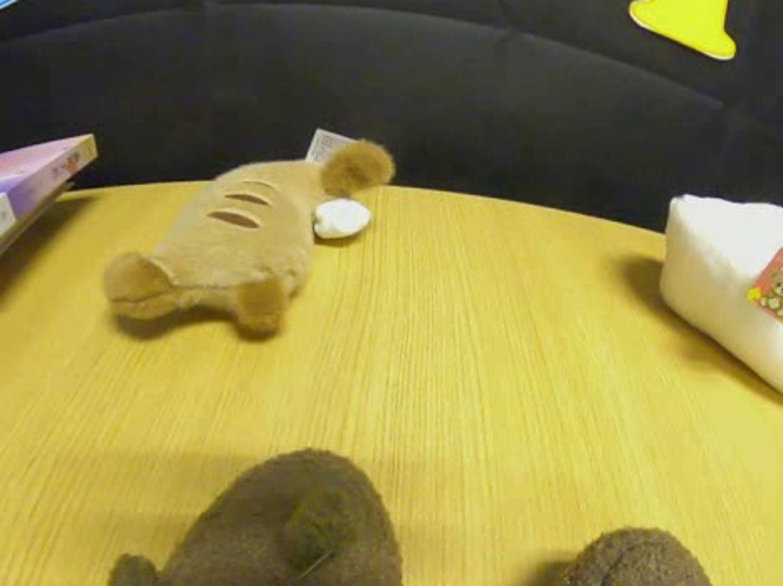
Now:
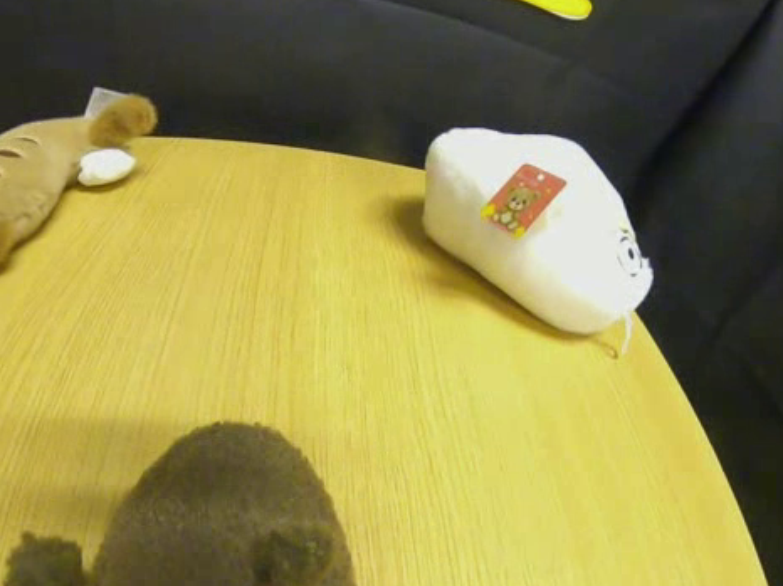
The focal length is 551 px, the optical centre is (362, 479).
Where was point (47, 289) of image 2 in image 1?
[319, 353]
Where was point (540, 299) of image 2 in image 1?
[775, 369]
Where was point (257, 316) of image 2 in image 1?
[556, 392]
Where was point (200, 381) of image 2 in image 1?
[528, 463]
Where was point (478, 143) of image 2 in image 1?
[716, 214]
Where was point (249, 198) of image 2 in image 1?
[493, 259]
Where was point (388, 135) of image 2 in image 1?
[579, 184]
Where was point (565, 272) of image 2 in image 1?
out of view
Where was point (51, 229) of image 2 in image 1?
[308, 286]
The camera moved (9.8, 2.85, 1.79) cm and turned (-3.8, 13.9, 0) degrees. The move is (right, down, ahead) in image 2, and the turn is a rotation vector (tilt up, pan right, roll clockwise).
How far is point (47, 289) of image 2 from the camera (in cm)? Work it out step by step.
In image 1: (319, 353)
Lens distortion: too large to triangulate
Estimated depth ≈ 27.9 cm
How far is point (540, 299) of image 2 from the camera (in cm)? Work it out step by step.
In image 1: (775, 369)
Lens distortion: too large to triangulate
Estimated depth ≈ 32.6 cm
